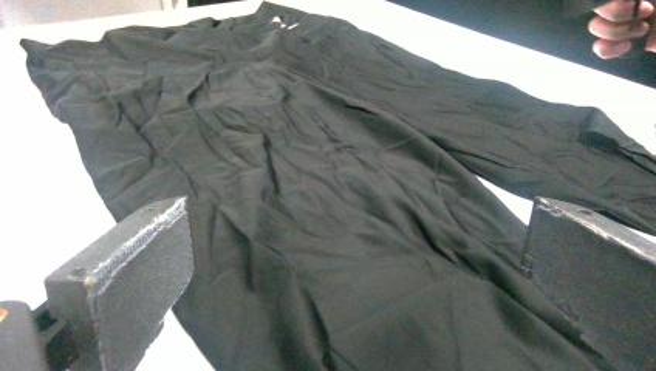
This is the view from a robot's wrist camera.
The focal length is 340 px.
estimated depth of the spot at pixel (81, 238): 0.165 m
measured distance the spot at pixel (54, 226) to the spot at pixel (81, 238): 0.017 m
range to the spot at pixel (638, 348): 0.061 m
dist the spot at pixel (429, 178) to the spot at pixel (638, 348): 0.180 m
